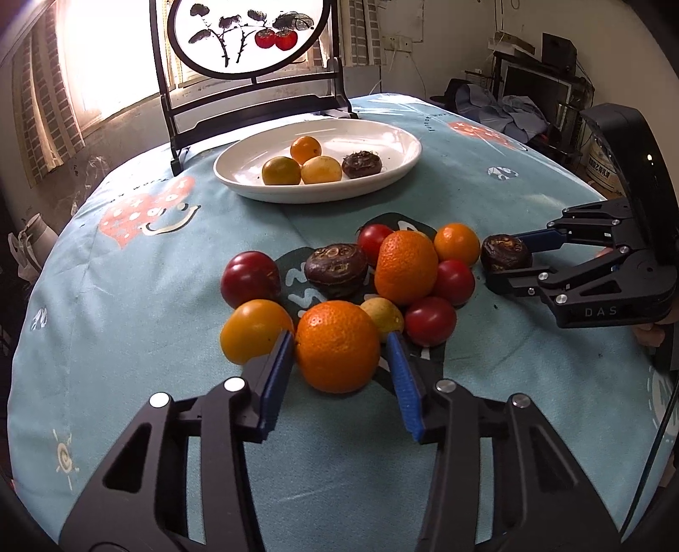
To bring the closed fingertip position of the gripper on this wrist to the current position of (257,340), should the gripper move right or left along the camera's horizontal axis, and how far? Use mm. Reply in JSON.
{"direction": "left", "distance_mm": 40}

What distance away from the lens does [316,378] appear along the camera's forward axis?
0.108 meters

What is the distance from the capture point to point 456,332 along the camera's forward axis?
0.149 m

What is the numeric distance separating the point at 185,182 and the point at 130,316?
22.2cm

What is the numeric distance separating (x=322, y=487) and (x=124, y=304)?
0.201 meters

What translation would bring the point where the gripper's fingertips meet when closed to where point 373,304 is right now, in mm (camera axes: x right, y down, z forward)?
(19, -16, 10)

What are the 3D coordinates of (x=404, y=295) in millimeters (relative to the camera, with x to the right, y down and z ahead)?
(36, 15, 141)

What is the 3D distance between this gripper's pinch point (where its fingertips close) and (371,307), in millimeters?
24

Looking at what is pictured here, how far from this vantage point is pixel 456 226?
0.573ft

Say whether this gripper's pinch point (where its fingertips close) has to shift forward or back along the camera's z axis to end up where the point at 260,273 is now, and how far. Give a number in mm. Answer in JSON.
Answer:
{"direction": "forward", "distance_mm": 19}

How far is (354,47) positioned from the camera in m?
0.738

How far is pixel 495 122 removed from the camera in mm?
830

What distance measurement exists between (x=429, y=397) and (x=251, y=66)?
538mm

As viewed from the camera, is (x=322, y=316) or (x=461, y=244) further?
(x=461, y=244)

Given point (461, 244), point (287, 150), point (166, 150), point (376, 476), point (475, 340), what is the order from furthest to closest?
point (166, 150)
point (287, 150)
point (461, 244)
point (475, 340)
point (376, 476)

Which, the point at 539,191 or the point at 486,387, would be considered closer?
the point at 486,387

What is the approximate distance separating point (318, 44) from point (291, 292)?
101.0 centimetres

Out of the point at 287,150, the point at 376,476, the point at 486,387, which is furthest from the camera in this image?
the point at 287,150

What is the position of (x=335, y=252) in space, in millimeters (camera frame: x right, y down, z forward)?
(-3, -11, 173)

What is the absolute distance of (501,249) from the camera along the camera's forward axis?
0.556 feet

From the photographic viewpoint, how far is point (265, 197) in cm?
22.5

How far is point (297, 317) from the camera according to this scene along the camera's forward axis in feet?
0.532

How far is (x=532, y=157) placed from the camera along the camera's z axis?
35.3cm

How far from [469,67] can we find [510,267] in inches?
63.82

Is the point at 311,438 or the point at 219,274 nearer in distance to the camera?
the point at 311,438

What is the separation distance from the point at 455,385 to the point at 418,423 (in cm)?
1.9

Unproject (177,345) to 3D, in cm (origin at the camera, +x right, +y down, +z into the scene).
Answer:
(-10.8, 5.1, 14.4)
